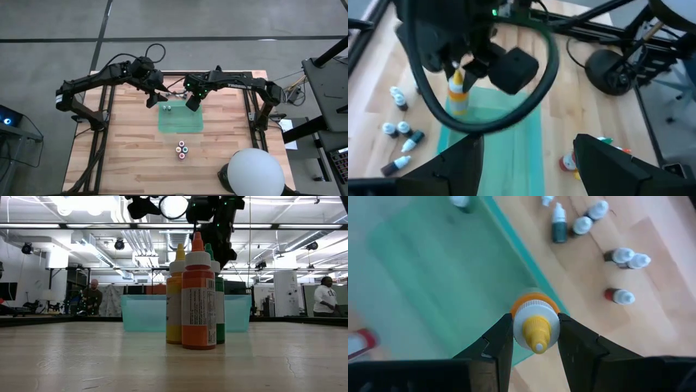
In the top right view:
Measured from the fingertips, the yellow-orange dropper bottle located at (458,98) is 22.9 cm away.
